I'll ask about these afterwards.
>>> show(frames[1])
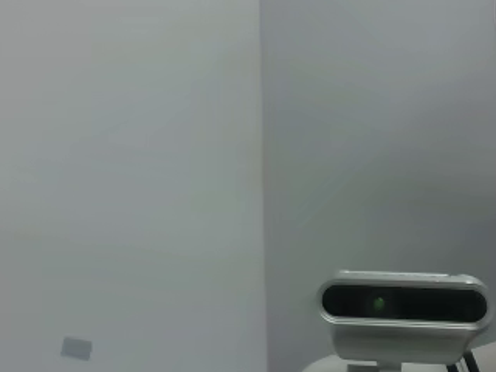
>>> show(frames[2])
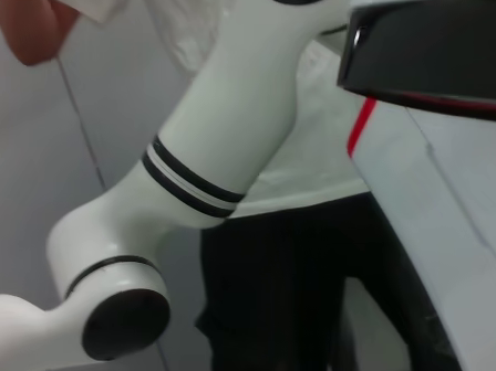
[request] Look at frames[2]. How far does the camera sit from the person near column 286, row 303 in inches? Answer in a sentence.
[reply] From where the picture was taken, the person near column 286, row 303 is about 35.5 in away.
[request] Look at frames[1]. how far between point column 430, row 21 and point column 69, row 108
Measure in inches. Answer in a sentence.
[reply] In the real scene, point column 430, row 21 and point column 69, row 108 are separated by 25.2 in, point to point.
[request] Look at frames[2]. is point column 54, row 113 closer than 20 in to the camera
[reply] no
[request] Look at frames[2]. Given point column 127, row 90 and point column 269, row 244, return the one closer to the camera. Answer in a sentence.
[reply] Out of point column 127, row 90 and point column 269, row 244, closest to the camera is point column 269, row 244.
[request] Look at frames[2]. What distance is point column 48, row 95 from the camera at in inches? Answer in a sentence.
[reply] Point column 48, row 95 has a depth from the camera of 40.6 in.
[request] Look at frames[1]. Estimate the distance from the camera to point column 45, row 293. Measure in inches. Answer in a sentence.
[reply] Point column 45, row 293 appears at a camera distance of 37.4 in.
